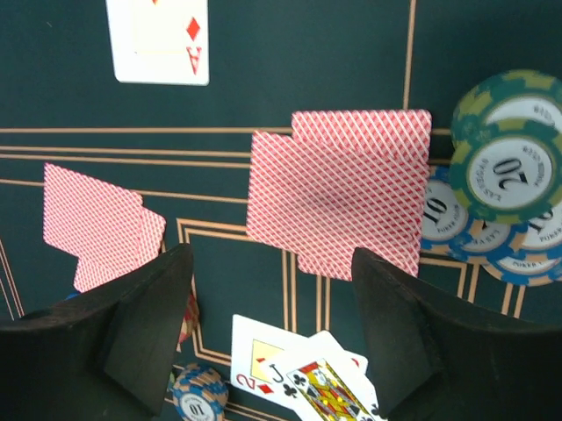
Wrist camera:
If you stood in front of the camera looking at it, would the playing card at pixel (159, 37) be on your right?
yes
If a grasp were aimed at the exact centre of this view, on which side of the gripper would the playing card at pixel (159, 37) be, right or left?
left
